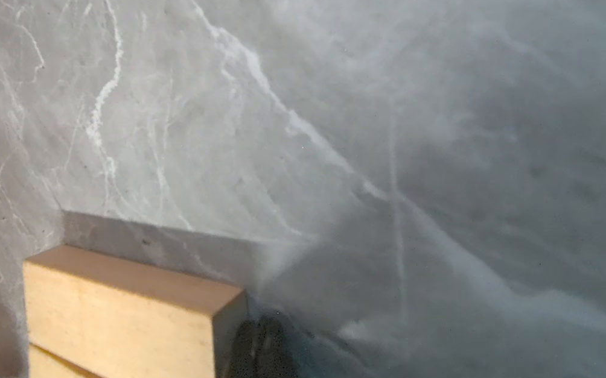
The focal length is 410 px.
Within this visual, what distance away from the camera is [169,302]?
10.0 cm

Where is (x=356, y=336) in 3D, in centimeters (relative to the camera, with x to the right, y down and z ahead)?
(1.0, 2.8, 9.6)

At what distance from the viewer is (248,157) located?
0.321 ft

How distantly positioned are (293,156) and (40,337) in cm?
9.8

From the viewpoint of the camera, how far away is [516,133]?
0.074 m

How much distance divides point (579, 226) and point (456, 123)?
2.4 centimetres

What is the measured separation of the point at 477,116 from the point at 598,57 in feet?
0.062

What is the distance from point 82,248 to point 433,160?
0.370 ft

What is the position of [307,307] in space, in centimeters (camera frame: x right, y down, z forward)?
(0.0, 2.4, 9.9)

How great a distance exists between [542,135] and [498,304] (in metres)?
0.029

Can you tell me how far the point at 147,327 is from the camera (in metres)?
0.103

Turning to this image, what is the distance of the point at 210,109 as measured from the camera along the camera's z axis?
100mm

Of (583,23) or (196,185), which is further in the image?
(196,185)

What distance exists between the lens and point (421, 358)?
9.0cm

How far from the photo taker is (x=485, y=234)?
0.262 feet

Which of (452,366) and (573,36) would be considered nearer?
(573,36)

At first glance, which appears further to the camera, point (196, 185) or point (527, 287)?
point (196, 185)

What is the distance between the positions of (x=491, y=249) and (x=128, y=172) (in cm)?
9.4

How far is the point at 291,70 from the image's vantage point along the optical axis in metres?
0.088

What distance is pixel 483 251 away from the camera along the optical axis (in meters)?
0.081

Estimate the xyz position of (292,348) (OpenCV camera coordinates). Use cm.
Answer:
(-0.3, 3.4, 10.3)
